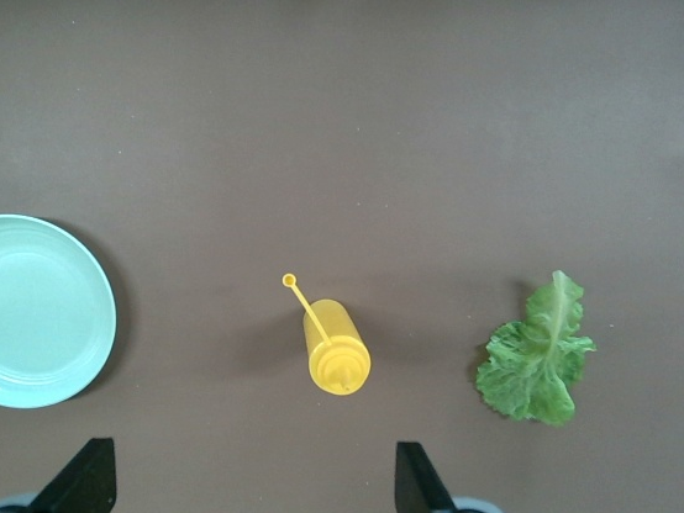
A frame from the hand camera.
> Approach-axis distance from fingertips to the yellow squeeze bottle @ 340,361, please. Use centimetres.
18.8 cm
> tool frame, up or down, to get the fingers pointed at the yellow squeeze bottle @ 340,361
Down
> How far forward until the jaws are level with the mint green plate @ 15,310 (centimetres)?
33.3 cm
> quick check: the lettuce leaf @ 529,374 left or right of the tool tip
Right
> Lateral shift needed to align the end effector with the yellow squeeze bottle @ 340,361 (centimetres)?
4.8 cm to the right
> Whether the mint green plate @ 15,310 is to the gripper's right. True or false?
False
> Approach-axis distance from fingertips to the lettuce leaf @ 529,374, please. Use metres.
0.323 m
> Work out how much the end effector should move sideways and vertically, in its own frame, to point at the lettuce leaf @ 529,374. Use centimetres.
26.2 cm to the right and 7.9 cm down
